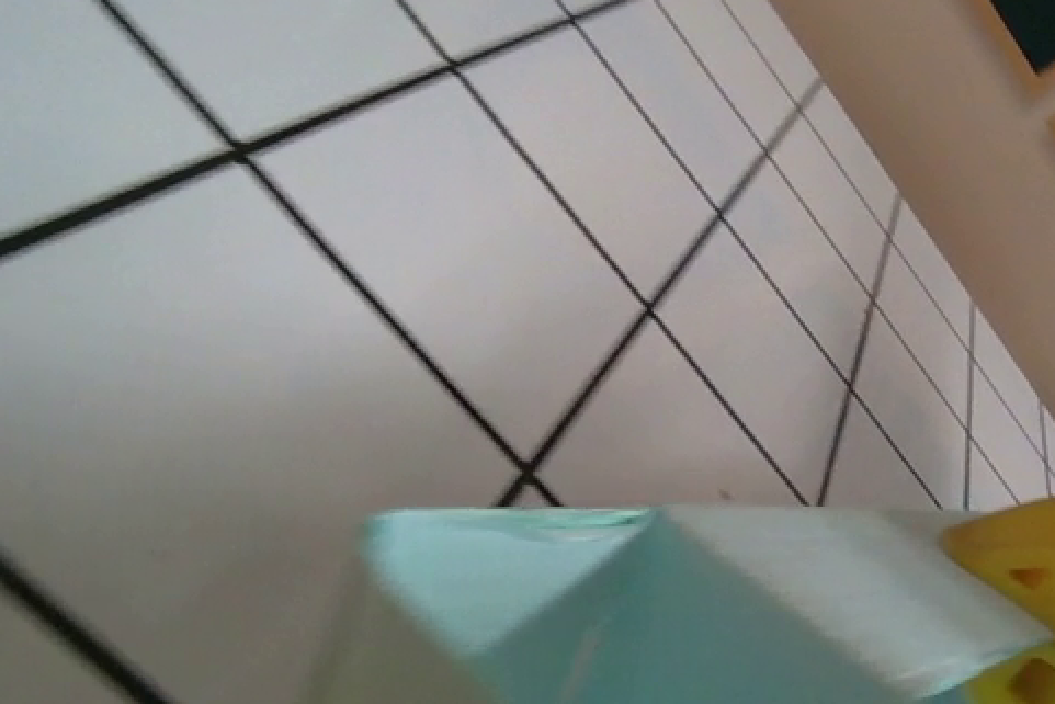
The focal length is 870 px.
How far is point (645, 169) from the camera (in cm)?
34.5
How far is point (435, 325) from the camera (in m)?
0.220
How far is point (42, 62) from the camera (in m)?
0.170
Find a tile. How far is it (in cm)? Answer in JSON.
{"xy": [461, 240], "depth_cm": 24.2}
